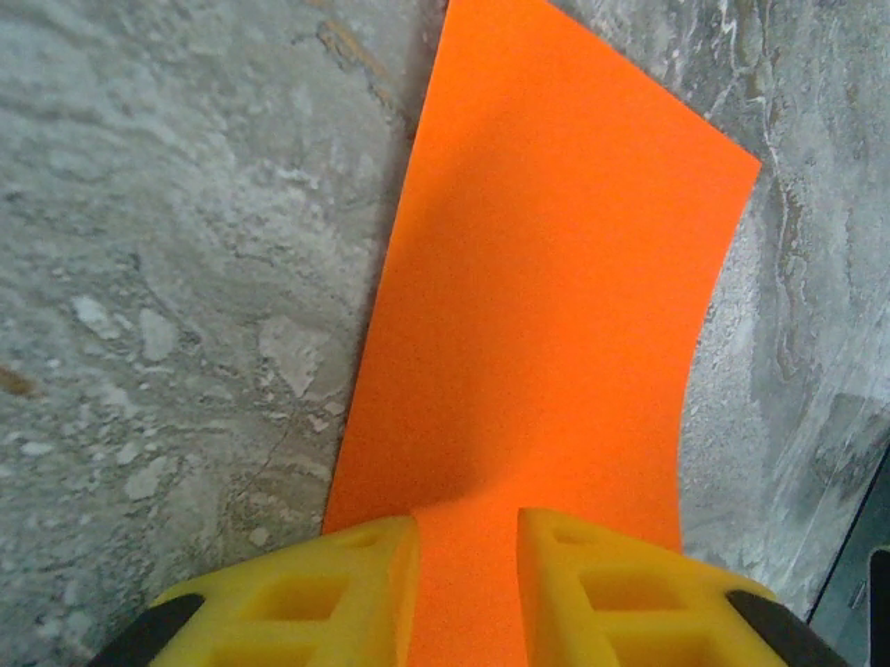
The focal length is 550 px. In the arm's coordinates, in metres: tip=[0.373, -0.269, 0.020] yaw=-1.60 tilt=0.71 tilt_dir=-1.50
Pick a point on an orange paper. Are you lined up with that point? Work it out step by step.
Orange paper: pixel (573, 202)
Going straight down, the gripper lands at: (443, 525)
Error right in the image ≈ 0.026 m
Error up in the image ≈ 0.053 m
Image right, in the arm's axes = (cos(yaw), sin(yaw)) = (cos(-1.60), sin(-1.60)) = (-0.029, -1.000)
Image up, in the arm's axes = (-sin(yaw), cos(yaw)) = (1.000, -0.029)
Move = error right × image right + error up × image up = 0.026 × (-0.029, -1.000) + 0.053 × (1.000, -0.029) = (0.052, -0.028) m
Goal = tip + move = (0.373, -0.269) + (0.052, -0.028) = (0.425, -0.297) m
Distance to move = √(0.052² + (-0.028)²) = 0.059 m
Lined up (within 0.02 m)? 0.059 ≥ 0.02, so no
